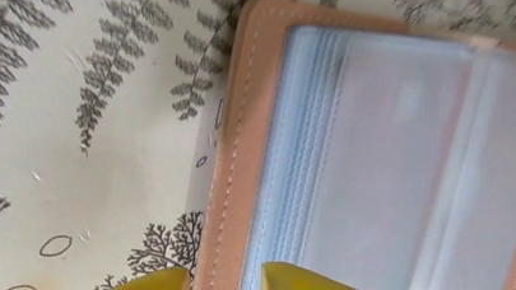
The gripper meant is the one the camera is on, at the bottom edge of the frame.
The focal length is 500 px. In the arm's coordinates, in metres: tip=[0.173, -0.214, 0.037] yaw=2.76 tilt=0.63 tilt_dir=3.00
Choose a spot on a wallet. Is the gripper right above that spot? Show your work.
Wallet: pixel (389, 158)
Where the gripper would land: (161, 230)
Gap right in the image ≈ 0.058 m
Gap up in the image ≈ 0.008 m
Image right, in the arm's axes = (cos(yaw), sin(yaw)) = (cos(2.76), sin(2.76)) = (-0.928, 0.372)
Image up, in the arm's axes = (-sin(yaw), cos(yaw)) = (-0.372, -0.928)
Move = gap right · image right + gap up · image up = 0.058 · (-0.928, 0.372) + 0.008 · (-0.372, -0.928) = (-0.057, 0.014) m
Goal = tip + move = (0.173, -0.214) + (-0.057, 0.014) = (0.116, -0.200) m
Distance to move = √((-0.057)² + 0.014²) = 0.059 m
Lined up (within 0.02 m)? 0.059 ≥ 0.02, so no
